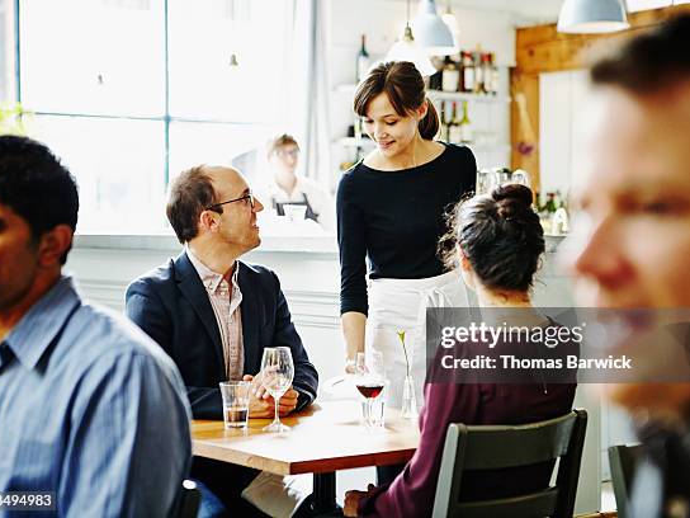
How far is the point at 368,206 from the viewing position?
3052 mm

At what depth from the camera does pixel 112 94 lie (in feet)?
24.9

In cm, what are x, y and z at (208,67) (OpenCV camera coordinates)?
(-101, -141, 798)

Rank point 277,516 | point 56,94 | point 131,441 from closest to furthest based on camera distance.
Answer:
point 131,441, point 277,516, point 56,94

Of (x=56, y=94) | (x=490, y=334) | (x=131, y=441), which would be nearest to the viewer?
(x=131, y=441)

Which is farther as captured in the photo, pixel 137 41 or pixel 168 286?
pixel 137 41

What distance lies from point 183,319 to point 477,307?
3.29 feet

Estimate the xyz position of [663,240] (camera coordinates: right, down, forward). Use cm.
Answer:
(8, 0, 27)

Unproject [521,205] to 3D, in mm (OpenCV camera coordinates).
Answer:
(384, -117, 2342)

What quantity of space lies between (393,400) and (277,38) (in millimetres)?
5521

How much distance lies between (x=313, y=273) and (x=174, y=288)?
144cm

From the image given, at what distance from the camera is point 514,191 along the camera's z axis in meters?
2.35

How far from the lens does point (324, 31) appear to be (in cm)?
797

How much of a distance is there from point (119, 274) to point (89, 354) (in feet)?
11.8

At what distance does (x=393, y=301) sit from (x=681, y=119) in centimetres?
280

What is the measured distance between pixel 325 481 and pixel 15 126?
7.06 ft

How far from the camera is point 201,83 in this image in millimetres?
7980

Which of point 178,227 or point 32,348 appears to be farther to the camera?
point 178,227

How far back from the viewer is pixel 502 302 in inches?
89.3

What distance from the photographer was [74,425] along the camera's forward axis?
1.41 metres

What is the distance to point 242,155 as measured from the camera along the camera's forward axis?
818cm

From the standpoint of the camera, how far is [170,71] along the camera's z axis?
7.83 m

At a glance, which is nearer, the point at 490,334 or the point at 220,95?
the point at 490,334
